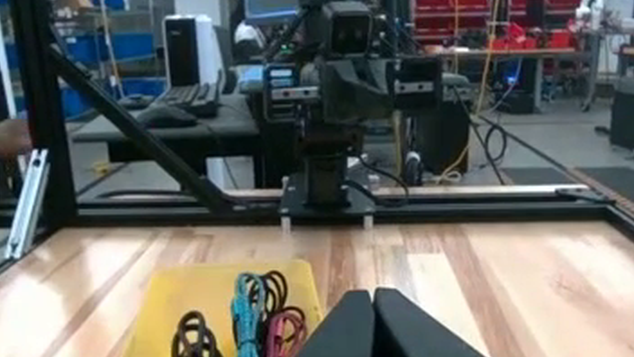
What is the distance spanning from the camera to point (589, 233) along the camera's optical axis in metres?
0.717

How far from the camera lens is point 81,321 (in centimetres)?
52.4

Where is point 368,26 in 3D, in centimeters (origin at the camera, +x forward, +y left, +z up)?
(60.0, -5.2, 15.2)

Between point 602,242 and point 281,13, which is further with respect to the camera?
point 281,13

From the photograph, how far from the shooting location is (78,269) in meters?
0.643

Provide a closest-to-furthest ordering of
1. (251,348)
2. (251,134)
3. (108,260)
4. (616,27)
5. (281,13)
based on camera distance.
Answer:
(251,348) → (108,260) → (251,134) → (281,13) → (616,27)

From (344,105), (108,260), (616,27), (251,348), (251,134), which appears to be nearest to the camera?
(251,348)

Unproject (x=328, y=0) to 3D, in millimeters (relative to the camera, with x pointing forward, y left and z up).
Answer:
(642, -12, 190)

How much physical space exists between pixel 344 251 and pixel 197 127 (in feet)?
1.877

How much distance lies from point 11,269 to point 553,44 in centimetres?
513.9

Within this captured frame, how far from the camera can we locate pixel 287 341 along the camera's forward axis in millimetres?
444

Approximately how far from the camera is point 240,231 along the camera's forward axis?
0.759 metres

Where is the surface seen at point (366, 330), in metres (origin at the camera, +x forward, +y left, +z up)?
(0.084, -0.007, -0.022)

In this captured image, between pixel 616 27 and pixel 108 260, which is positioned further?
pixel 616 27

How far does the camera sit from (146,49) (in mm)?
5018

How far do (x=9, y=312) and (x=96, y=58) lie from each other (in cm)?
473.4

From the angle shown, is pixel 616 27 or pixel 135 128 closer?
pixel 135 128

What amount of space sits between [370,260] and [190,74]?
58.39 inches

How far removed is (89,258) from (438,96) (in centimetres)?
43.9

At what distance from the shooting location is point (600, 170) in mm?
4201

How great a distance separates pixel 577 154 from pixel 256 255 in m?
4.591

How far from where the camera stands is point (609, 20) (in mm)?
4934

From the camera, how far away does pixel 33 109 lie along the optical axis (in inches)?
29.06
